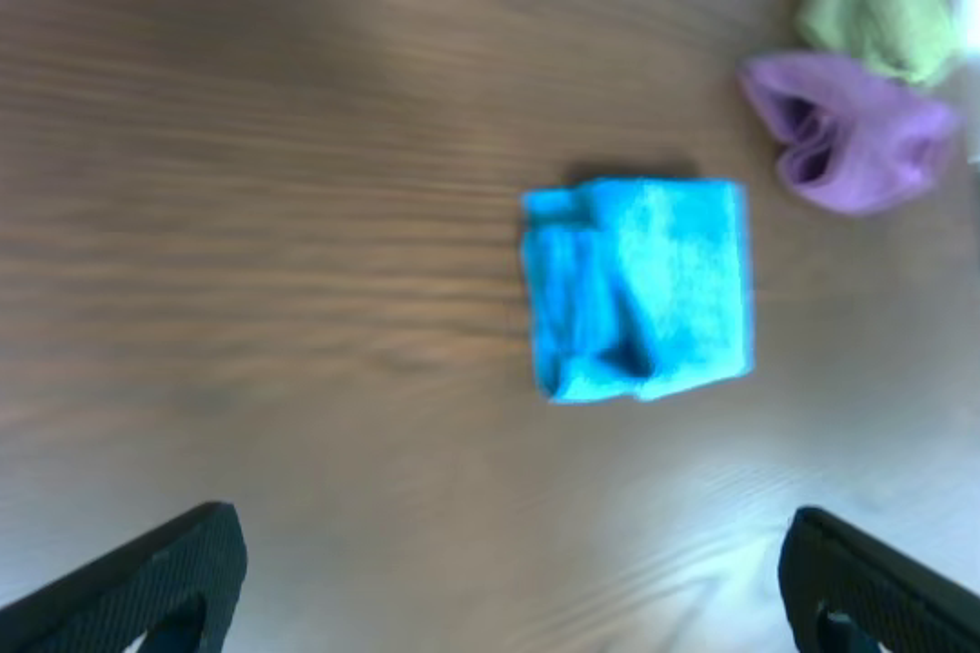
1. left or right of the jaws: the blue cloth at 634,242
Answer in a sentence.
The answer is right.
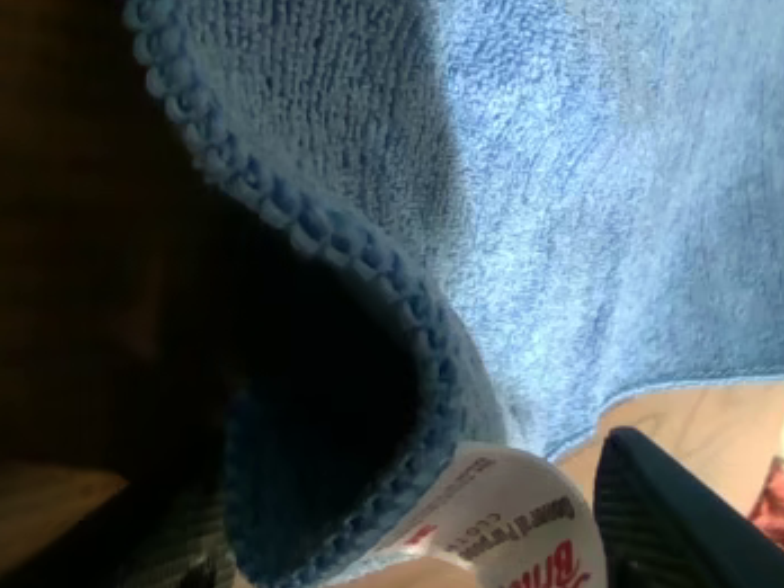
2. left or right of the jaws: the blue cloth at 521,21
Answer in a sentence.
The answer is right.
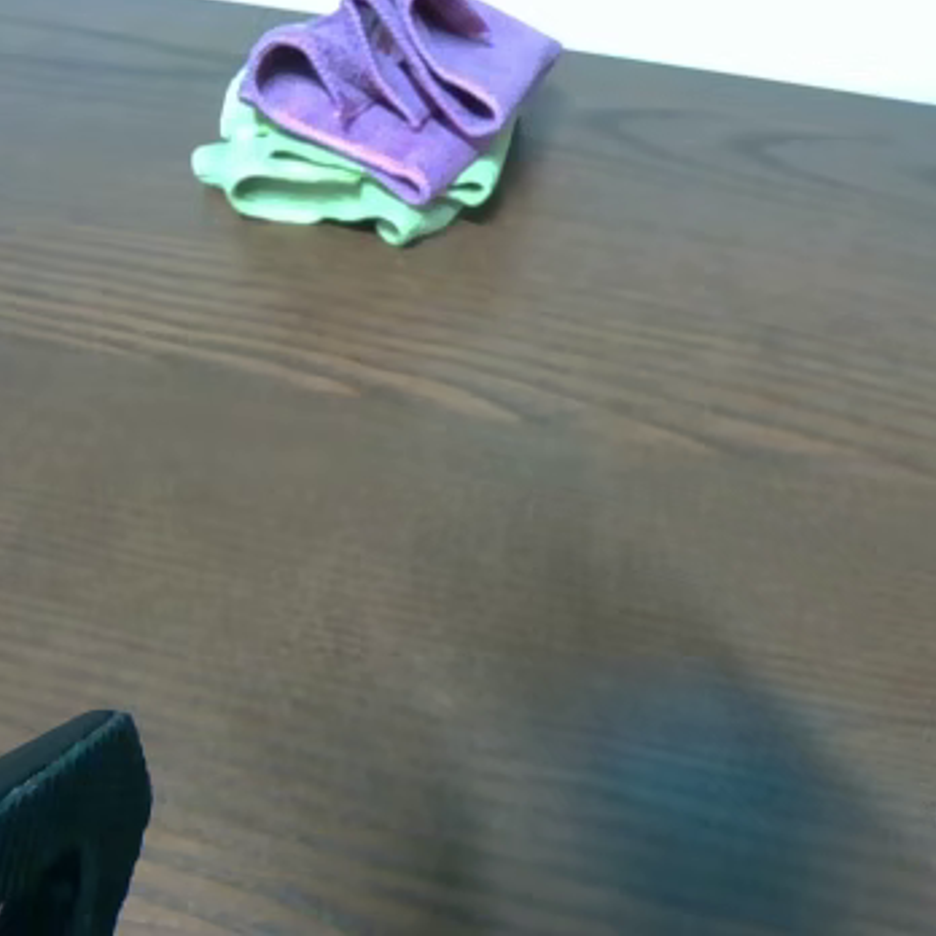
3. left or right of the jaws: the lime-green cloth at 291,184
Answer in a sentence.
The answer is left.
